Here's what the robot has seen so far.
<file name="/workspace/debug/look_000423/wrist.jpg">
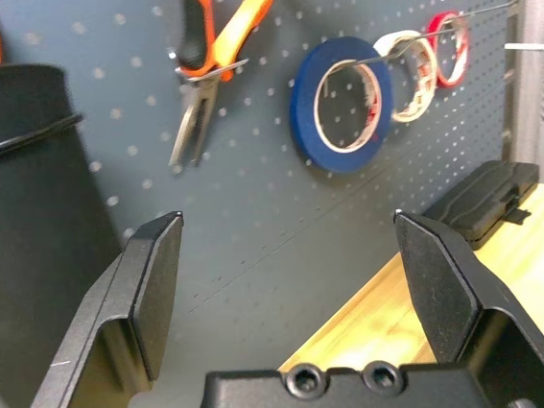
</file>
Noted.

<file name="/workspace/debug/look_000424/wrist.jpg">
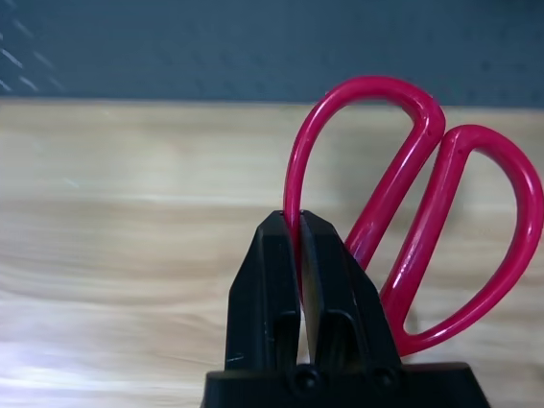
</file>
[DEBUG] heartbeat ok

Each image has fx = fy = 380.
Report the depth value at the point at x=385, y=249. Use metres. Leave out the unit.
0.223
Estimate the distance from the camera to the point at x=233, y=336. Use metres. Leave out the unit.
0.079
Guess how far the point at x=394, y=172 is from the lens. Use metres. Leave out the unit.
0.119
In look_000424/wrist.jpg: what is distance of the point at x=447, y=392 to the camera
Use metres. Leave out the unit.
0.060
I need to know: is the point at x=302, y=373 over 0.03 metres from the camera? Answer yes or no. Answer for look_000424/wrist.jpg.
yes
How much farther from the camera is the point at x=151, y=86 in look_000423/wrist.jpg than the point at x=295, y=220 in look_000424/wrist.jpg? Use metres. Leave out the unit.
0.110
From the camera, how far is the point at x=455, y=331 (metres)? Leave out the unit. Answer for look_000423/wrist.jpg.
0.088
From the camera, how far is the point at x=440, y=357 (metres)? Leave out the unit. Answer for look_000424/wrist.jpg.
0.185
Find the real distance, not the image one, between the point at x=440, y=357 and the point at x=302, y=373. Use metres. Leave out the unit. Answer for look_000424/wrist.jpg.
0.154
